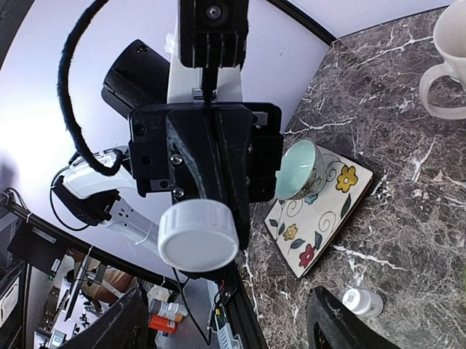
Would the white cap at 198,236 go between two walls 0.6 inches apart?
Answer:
no
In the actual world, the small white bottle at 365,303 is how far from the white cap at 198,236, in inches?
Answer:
9.4 inches
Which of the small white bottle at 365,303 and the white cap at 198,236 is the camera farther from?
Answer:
the small white bottle
